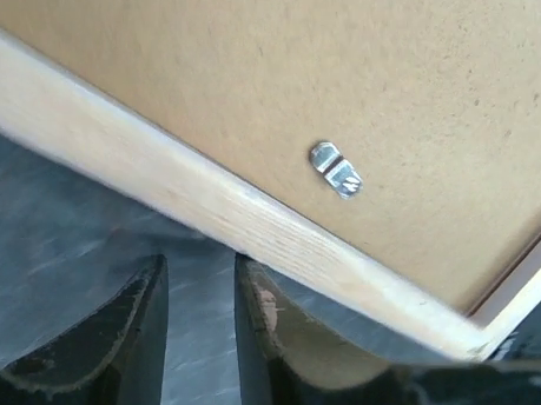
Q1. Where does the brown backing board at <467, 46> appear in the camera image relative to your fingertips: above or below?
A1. above

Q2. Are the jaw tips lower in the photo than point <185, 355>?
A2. no

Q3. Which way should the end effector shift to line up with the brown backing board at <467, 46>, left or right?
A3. right

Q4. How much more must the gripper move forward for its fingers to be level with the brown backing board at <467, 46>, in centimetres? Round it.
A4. 4 cm

